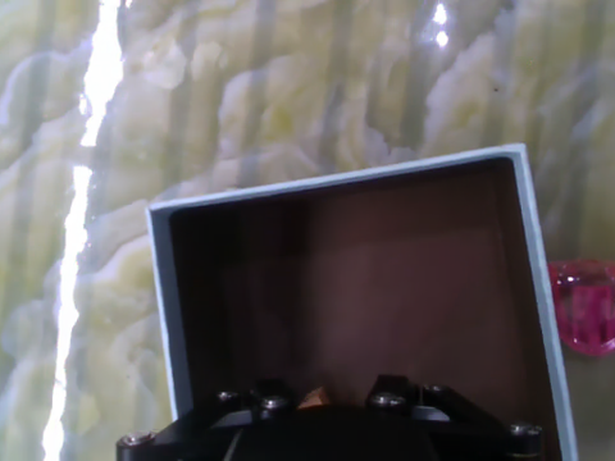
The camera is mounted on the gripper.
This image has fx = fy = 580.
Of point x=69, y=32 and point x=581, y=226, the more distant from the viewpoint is point x=69, y=32.
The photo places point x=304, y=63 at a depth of 29.2 centimeters.
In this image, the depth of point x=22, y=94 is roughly 31.9 centimeters.
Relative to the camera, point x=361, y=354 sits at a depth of 28.3 centimeters.
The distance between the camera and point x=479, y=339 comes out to 27.3 centimeters.
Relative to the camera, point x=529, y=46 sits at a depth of 27.2 centimeters.
